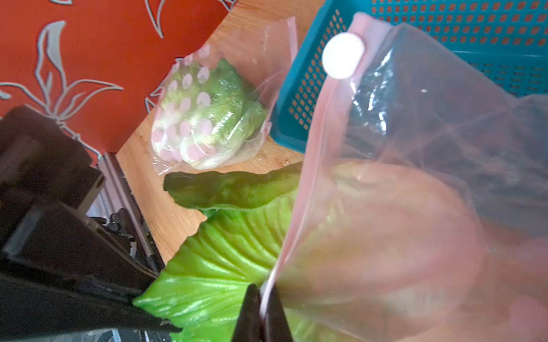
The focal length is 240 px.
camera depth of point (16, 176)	8.7 centimetres
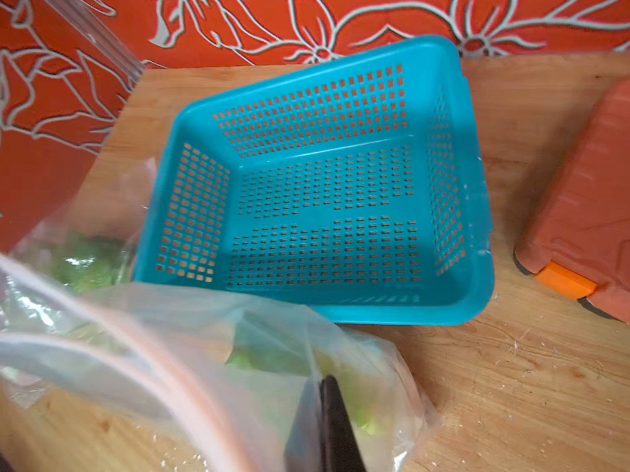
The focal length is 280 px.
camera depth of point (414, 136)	36.3 centimetres
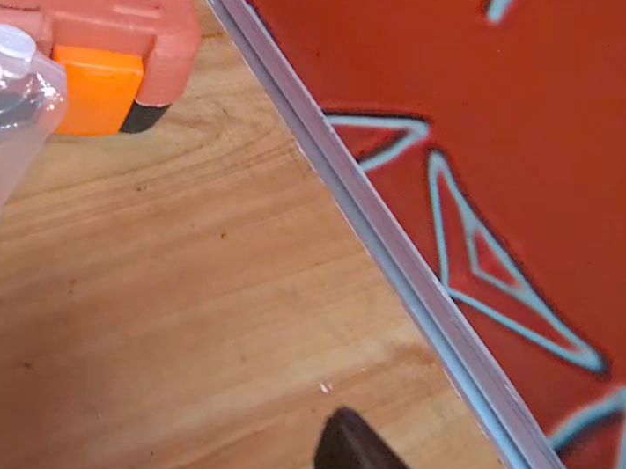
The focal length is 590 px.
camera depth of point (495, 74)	30.3 centimetres
